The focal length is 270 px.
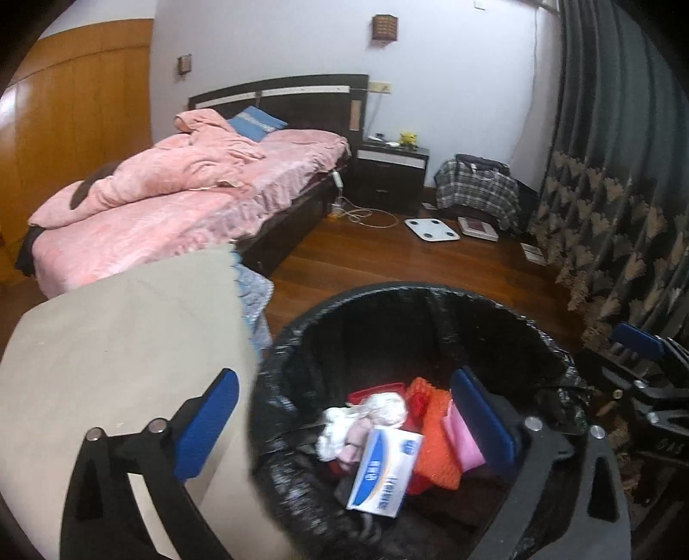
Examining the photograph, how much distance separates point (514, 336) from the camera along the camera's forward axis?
29.2 centimetres

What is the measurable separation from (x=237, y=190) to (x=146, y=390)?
2.810ft

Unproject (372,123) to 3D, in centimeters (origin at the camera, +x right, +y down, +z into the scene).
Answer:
(21.9, -134.7, 177.5)

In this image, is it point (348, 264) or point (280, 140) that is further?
point (280, 140)

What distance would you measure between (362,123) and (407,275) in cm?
134.8

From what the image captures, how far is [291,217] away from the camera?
121.2 cm

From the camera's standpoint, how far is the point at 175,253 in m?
0.64

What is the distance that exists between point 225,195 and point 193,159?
0.847 ft

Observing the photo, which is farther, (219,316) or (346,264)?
(346,264)

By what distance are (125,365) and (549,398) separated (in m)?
0.49

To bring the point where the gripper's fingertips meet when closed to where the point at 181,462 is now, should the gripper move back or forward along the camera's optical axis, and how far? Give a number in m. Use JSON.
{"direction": "back", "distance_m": 0.072}

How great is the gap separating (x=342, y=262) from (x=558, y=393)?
117.3 cm

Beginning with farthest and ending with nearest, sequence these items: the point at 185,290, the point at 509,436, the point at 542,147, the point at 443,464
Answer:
the point at 542,147 → the point at 185,290 → the point at 443,464 → the point at 509,436

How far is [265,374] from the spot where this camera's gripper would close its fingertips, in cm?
11.9

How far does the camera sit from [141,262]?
52.6cm

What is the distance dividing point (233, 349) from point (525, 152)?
2.27 metres

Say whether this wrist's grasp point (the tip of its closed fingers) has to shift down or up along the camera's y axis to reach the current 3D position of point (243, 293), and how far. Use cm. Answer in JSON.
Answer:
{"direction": "up", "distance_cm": 3.5}

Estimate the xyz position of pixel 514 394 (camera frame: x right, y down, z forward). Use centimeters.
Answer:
(22.4, 13.3, 27.7)

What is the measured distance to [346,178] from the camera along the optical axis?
1778 mm

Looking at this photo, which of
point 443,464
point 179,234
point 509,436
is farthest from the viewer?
point 179,234

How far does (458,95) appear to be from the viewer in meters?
1.44

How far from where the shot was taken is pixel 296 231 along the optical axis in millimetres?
1322

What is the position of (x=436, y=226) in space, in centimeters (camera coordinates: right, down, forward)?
(63.0, -45.7, 168.8)

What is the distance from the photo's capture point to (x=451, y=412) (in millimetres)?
293

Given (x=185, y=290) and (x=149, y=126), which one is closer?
(x=185, y=290)

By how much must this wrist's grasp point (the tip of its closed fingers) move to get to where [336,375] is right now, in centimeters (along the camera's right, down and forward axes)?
(-0.9, 7.0, 19.5)

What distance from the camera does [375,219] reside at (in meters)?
1.72
